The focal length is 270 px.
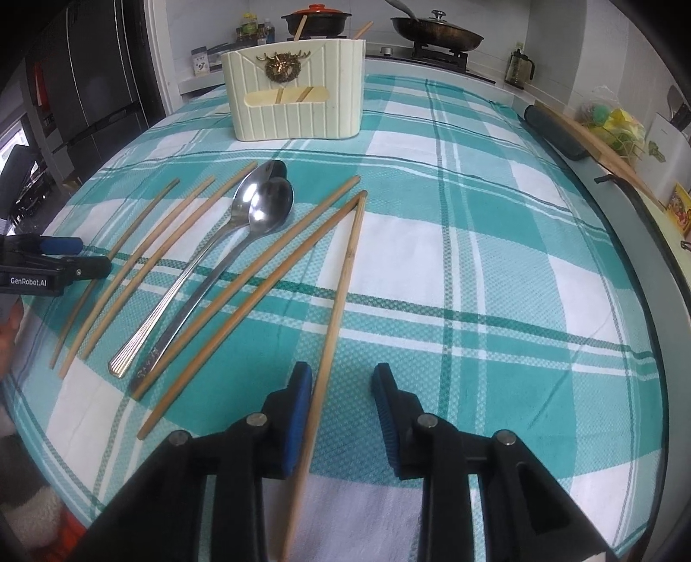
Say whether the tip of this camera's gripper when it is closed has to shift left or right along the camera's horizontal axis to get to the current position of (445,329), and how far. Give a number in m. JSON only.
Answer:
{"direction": "right", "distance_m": 0.056}

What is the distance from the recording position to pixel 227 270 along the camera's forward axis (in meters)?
0.158

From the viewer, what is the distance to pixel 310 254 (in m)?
0.165

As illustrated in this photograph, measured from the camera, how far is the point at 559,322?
0.449 ft

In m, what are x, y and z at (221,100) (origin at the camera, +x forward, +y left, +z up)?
(0.427, 0.270, 0.447)

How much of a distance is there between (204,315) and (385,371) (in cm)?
10.3

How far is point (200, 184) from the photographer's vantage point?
0.213m

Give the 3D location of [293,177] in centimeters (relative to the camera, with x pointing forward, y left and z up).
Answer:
(21.5, 4.2, 10.7)

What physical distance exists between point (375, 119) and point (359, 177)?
0.180 metres

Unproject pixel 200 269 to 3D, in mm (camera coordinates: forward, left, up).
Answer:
(158, 94, 20)

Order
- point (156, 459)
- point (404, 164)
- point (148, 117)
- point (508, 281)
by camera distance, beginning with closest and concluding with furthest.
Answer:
point (156, 459)
point (508, 281)
point (404, 164)
point (148, 117)

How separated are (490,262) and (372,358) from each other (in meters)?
0.110

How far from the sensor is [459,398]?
0.116m

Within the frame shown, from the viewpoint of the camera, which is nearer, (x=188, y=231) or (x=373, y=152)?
(x=188, y=231)

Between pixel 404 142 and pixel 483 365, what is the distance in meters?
0.254

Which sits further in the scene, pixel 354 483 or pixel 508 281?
pixel 508 281

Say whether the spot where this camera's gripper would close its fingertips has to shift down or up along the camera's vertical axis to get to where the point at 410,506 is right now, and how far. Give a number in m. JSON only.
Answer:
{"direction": "down", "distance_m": 0.055}

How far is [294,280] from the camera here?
15.4 centimetres

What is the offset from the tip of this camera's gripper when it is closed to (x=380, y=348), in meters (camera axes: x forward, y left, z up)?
(0.002, -0.019, 0.011)

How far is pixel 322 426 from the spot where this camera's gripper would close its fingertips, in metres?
0.030

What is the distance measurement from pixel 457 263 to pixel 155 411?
0.202 m

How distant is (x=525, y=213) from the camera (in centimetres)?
20.0

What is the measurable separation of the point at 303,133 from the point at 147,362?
0.889 ft

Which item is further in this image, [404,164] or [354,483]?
[404,164]

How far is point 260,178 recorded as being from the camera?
181 mm

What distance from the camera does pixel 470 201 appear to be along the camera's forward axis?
0.664 ft

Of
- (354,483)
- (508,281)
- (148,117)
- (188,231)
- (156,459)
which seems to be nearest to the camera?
(156,459)
